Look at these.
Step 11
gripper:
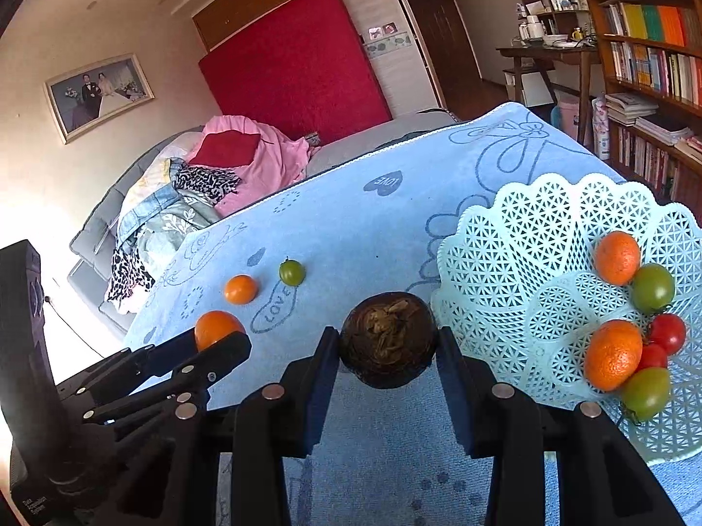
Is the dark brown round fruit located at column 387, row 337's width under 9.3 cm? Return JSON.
{"estimate": true}
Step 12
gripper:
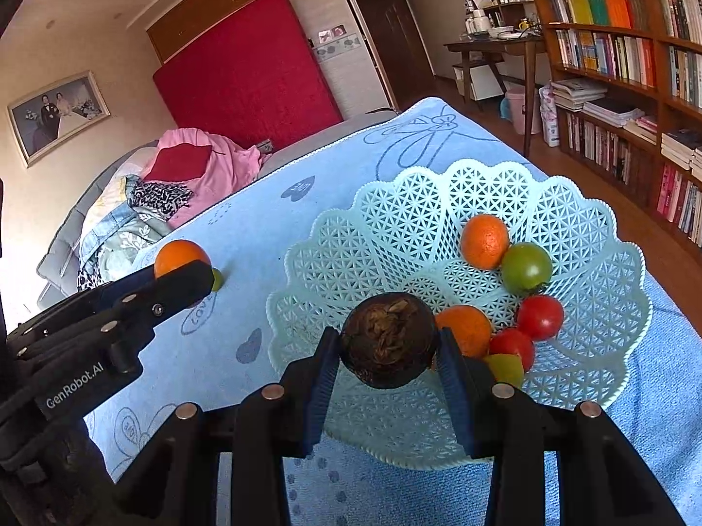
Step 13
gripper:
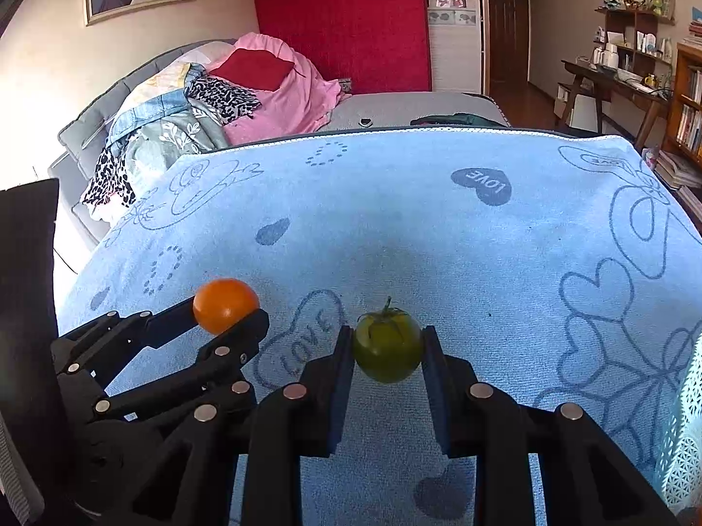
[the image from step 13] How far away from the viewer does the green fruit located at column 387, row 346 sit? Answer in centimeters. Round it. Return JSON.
{"estimate_cm": 11}
